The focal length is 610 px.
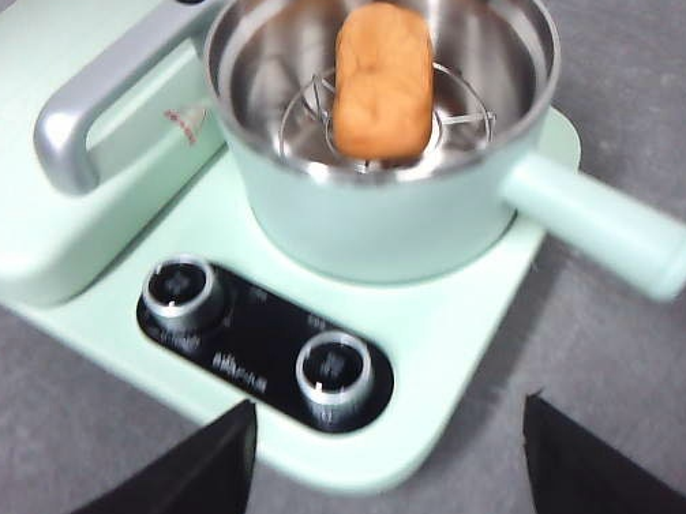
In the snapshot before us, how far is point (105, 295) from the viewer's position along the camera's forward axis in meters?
0.317

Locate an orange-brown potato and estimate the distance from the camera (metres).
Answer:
(379,78), 0.271 metres

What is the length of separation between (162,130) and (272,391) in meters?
0.150

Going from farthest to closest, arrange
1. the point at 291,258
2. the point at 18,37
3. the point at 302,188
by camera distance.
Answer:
the point at 18,37 > the point at 291,258 > the point at 302,188

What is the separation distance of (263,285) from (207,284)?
0.032m

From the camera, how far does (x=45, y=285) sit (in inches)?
11.96

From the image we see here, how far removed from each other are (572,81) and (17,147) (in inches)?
14.61

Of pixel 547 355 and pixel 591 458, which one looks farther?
pixel 547 355

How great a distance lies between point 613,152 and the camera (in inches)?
16.47

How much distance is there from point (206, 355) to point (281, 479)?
0.078 m

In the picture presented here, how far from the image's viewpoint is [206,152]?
35.5 centimetres

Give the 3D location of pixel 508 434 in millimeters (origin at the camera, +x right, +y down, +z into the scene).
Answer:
(87, 94, 318)

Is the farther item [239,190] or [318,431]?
[239,190]

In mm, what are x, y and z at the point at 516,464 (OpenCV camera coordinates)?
(89, 107, 309)

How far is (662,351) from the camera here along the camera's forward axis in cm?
33.6

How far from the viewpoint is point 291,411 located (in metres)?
0.275

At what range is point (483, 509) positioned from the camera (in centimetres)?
29.9

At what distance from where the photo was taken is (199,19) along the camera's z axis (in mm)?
326
